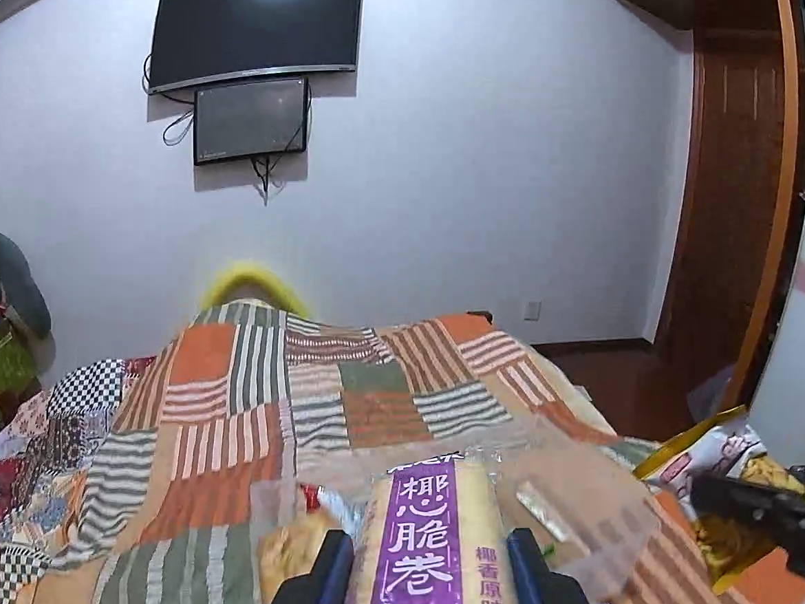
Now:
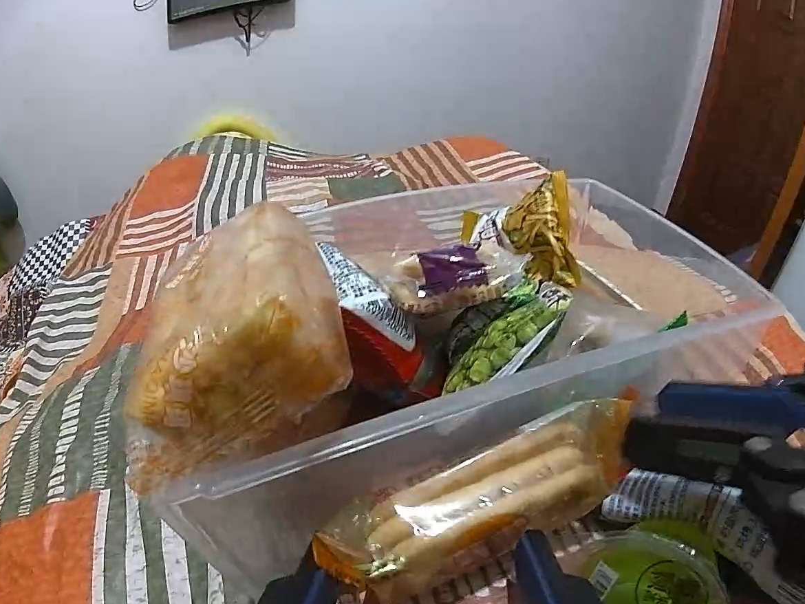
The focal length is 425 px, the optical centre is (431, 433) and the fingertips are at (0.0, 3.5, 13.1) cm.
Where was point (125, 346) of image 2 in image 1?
[193, 529]
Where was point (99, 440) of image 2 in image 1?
out of view
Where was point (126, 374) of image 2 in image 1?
[198, 557]
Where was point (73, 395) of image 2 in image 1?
[154, 562]
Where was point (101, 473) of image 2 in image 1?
out of view
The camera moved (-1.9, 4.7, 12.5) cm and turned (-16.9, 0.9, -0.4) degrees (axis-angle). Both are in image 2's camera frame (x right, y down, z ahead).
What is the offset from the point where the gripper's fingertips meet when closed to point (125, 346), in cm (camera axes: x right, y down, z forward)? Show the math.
Match in image 1: (193, 529)
Lens distortion: too large to triangulate
Depth ~ 23.9 cm
Right of the camera ~ -21.7 cm
Down from the camera ~ -6.2 cm
From the fingertips = (right, down, depth) - fingertips = (-21.7, -6.2, 23.9) - (0.0, 3.5, 13.1) = (-21.7, -9.7, 10.8) cm
Would closing now pinch that exact spot? no
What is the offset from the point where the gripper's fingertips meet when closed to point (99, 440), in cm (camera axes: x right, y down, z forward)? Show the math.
Match in image 1: out of view, so can't triangulate
Depth ~ 19.0 cm
Right of the camera ~ -19.3 cm
Down from the camera ~ 0.4 cm
From the fingertips = (right, down, depth) - fingertips = (-19.3, 0.4, 19.0) - (0.0, 3.5, 13.1) = (-19.3, -3.1, 5.9) cm
Would closing now pinch that exact spot? no
